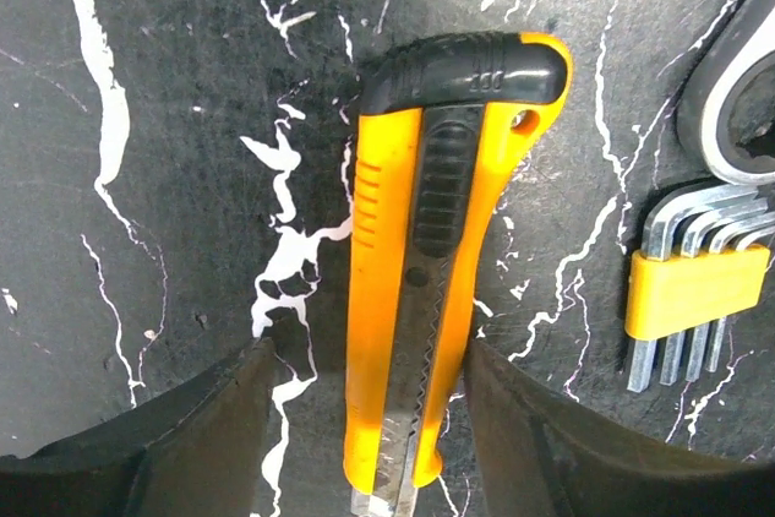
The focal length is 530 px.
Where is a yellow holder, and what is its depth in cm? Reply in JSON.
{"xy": [688, 290], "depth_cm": 13.1}
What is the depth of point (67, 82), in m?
0.11
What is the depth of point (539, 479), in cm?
7.9
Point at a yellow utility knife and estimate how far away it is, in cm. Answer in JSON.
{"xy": [465, 92], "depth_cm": 9.4}
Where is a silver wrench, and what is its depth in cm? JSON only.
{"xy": [696, 199], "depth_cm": 12.1}
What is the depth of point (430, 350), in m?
0.12
